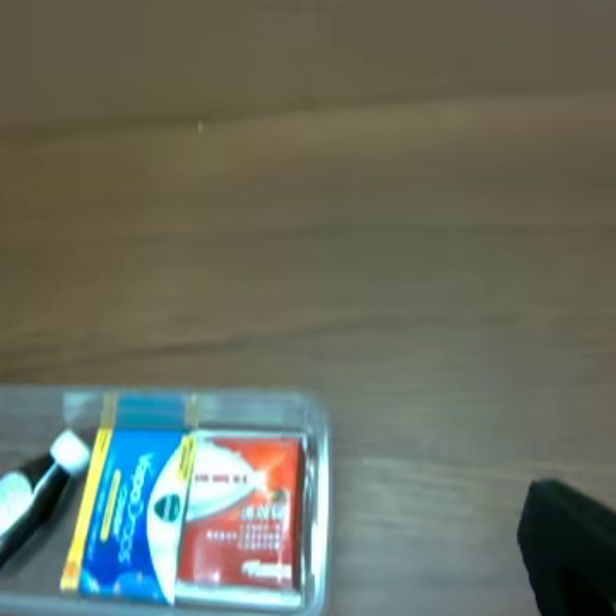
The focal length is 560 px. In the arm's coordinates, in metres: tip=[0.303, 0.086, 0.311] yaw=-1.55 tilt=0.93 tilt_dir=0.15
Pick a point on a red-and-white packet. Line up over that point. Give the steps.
Red-and-white packet: at (243, 519)
Where the gripper would land: (334, 576)
Gap right in the picture: about -0.048 m
Gap up in the picture: about 0.029 m
Picture right, in the arm's axes = (cos(yaw), sin(yaw)) = (cos(-1.55), sin(-1.55)) = (0.021, -1.000)
Picture up, in the arm's axes = (-sin(yaw), cos(yaw)) = (1.000, 0.021)
Move = gap right * picture right + gap up * picture up = -0.048 * (0.021, -1.000) + 0.029 * (1.000, 0.021) = (0.028, 0.049) m
Target = tip + move = (0.303, 0.086) + (0.028, 0.049) = (0.331, 0.135) m
Length of the move = sqrt(0.028^2 + 0.049^2) = 0.056 m
Lined up to begin with (within 0.02 m)? 0.056 >= 0.02, so no
